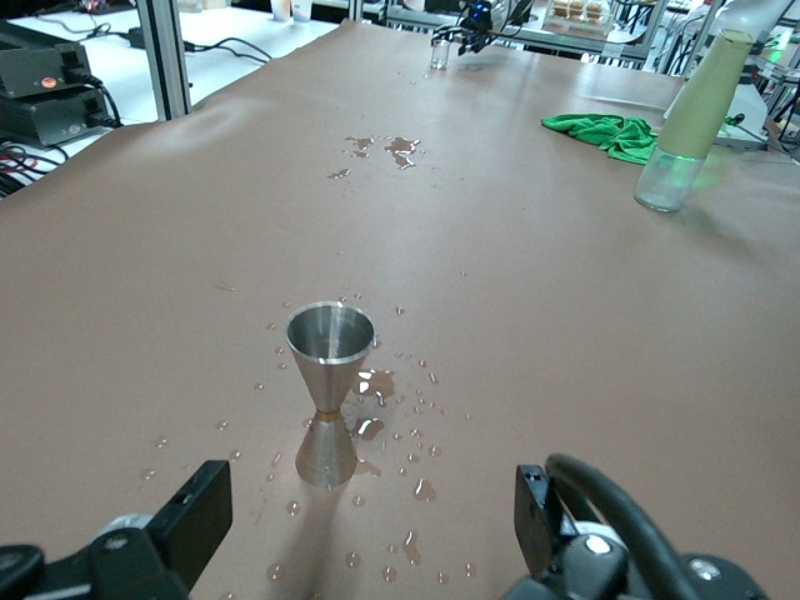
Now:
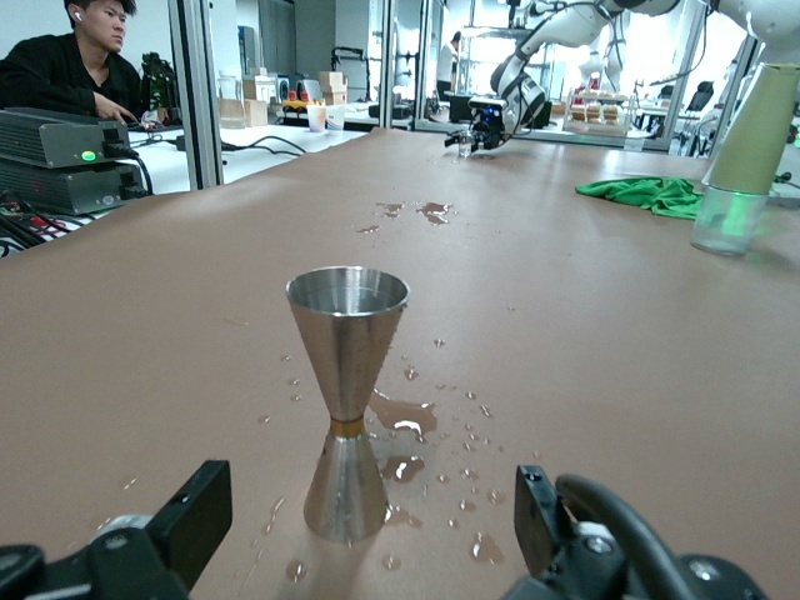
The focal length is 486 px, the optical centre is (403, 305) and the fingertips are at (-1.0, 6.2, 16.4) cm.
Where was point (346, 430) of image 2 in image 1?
[329, 418]
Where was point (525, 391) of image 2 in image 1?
[466, 359]
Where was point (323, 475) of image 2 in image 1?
[310, 445]
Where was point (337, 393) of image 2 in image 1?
[323, 399]
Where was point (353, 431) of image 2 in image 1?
[333, 418]
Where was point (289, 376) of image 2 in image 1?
[275, 345]
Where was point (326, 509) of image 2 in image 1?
[313, 467]
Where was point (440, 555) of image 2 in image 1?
[393, 495]
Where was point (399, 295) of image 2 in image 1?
[367, 337]
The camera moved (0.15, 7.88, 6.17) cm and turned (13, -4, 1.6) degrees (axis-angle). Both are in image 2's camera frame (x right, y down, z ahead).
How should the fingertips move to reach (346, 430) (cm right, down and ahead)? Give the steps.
Same point in image 1: (329, 418)
Lens distortion: small
Without the rotation = (329, 418) rotated by (-13, 4, -1.6) degrees = (364, 543)
Parallax in y = 543 - 430 = 113 px
Pixels from centre = 543 - 305 = 238 px
Depth = (focal length · move down - pixels from centre · move ahead) / parallax = (486 · 7.88 - 238 · 6.17) / 113 = (3829.68 - 1468.46) / 113 = 2361.22 / 113 = 20.9 cm
Right of the camera = (x - centre x) · depth / focal length = (346 - 403) · 20.9 / 486 = -2.5 cm
Down from the camera = (y - centre y) · depth / focal length = (430 - 305) · 20.9 / 486 = 5.4 cm
From the fingertips = (right, down, depth) - fingertips = (-2.5, 5.4, 20.9) - (-1.0, 6.2, 16.4) = (-1.5, -0.8, 4.5) cm
Between the fingers? no
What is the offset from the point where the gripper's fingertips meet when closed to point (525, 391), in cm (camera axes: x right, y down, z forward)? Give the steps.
Same point in image 1: (466, 359)
Lens distortion: small
Without the rotation = (466, 359) rotated by (-13, 4, -1.6) degrees = (509, 475)
Parallax in y = 475 - 391 = 84 px
Pixels from centre = 475 - 305 = 170 px
Depth = (focal length · move down - pixels from centre · move ahead) / parallax = (486 · 7.88 - 170 · 6.17) / 84 = (3829.68 - 1048.9) / 84 = 2780.78 / 84 = 33.1 cm
Right of the camera = (x - centre x) · depth / focal length = (525 - 403) · 33.1 / 486 = 8.3 cm
Down from the camera = (y - centre y) · depth / focal length = (391 - 305) · 33.1 / 486 = 5.9 cm
From the fingertips = (right, down, depth) - fingertips = (8.3, 5.9, 33.1) - (-1.0, 6.2, 16.4) = (9.3, -0.3, 16.7) cm
Between the fingers? no
